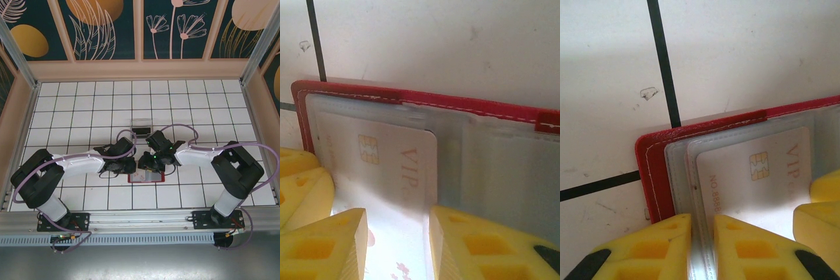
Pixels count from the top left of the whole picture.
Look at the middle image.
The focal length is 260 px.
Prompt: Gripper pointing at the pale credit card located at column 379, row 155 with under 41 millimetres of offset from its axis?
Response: Yes.

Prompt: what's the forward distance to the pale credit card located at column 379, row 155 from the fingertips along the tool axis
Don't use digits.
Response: Fourteen millimetres.

